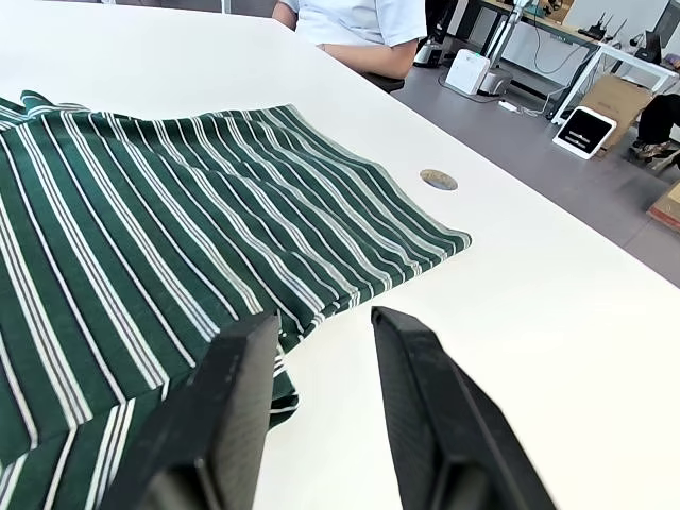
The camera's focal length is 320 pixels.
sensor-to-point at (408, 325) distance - 3.2 in.
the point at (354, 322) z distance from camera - 9.3 in.
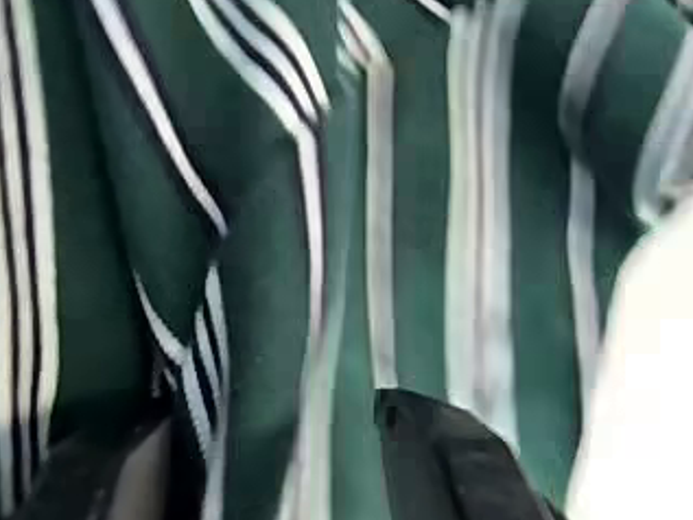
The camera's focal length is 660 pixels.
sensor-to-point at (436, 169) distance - 5.2 in.
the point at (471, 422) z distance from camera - 3.1 in.
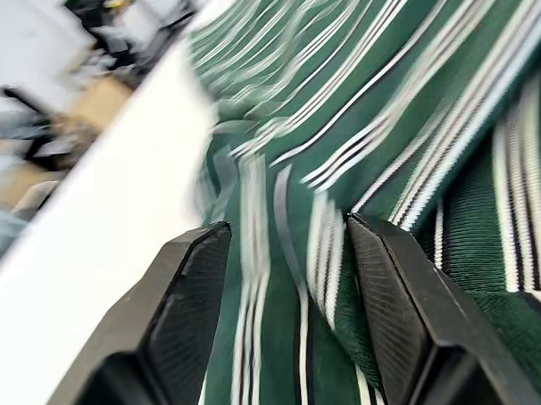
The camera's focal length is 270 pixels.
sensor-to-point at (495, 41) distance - 3.6 in.
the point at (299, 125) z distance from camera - 5.5 in.
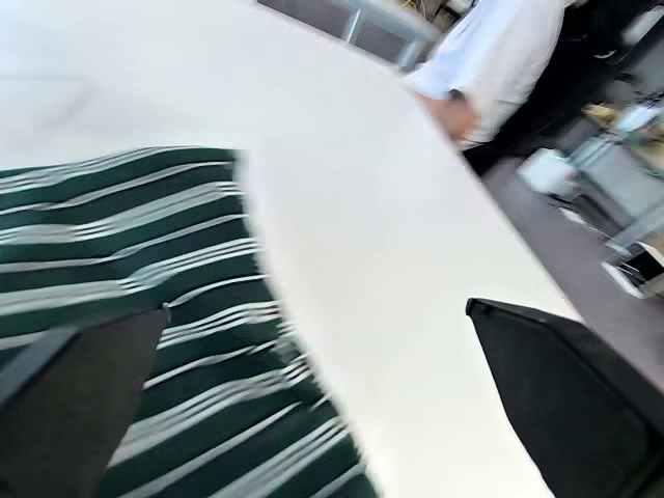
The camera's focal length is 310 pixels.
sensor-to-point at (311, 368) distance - 7.1 in.
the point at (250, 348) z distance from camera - 6.7 in.
